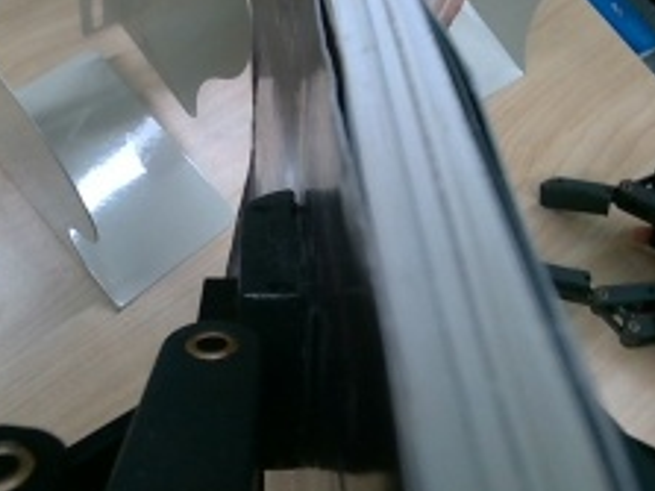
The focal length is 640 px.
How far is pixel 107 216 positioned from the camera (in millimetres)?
333

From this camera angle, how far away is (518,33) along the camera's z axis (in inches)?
17.09

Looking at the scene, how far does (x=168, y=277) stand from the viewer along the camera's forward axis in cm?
33.6

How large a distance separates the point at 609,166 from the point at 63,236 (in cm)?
35.1

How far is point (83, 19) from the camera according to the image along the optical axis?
32.3cm

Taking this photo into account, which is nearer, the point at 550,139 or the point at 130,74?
the point at 130,74

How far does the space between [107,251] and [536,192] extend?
0.267 m

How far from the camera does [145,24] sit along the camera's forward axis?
1.052ft

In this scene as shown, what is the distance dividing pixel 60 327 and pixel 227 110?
6.19 inches

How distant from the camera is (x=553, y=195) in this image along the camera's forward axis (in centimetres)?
40.4

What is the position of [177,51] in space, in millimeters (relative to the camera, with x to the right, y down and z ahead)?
(-75, -97, 309)

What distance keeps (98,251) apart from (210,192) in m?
0.070

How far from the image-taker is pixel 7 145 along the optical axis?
24.7cm

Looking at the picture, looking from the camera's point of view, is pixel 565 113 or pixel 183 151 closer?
pixel 183 151

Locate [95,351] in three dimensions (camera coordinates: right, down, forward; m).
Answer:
(-0.117, 0.053, 0.315)

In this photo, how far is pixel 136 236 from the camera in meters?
0.335

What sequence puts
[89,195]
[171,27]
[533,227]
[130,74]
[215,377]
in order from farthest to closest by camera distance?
[533,227] > [130,74] > [89,195] > [171,27] > [215,377]

